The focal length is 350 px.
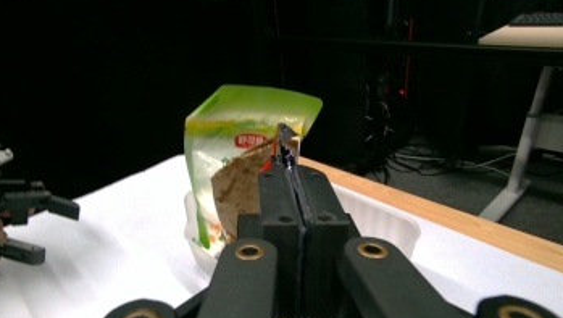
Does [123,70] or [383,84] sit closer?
[123,70]

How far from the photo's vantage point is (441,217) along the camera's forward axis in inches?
20.04

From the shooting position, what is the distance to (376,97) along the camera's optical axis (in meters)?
1.844

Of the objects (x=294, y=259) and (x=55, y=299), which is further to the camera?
(x=55, y=299)

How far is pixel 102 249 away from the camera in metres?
0.459

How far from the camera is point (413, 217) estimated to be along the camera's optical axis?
0.485 metres

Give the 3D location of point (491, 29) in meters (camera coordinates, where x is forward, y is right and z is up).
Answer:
(1.535, 0.876, 0.540)

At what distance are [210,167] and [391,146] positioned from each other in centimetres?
176.0

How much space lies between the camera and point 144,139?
1.392 metres

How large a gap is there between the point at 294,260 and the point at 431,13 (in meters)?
1.958

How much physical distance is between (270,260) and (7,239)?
18.73 inches

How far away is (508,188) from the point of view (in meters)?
1.595

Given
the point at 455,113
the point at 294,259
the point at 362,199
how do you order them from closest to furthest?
the point at 294,259 → the point at 362,199 → the point at 455,113

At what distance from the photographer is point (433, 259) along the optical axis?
16.23 inches

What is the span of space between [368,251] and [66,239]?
1.747ft

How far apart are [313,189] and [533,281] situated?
396 millimetres

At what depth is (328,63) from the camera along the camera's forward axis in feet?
5.520

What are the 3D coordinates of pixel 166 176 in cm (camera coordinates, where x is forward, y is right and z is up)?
(63.0, -21.0, -3.2)

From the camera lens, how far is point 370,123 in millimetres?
1831

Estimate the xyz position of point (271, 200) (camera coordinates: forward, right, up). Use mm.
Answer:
(89, -3, -11)

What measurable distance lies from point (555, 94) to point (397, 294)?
6.317 ft

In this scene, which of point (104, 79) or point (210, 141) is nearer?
point (210, 141)

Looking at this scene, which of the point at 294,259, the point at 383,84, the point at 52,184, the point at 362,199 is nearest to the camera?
the point at 294,259
